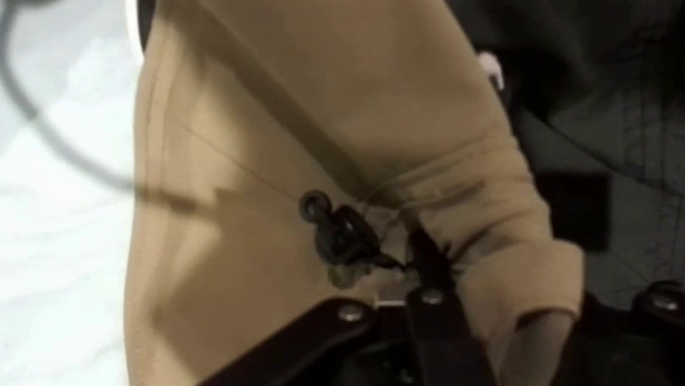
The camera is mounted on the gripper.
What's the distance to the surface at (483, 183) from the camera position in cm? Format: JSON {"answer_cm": 14.5}
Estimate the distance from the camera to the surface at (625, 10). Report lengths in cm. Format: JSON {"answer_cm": 17.2}
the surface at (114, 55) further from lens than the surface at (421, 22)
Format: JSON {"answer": true}
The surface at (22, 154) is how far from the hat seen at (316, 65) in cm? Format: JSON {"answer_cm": 12.2}
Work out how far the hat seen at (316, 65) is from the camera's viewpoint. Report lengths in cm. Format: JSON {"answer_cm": 15.2}
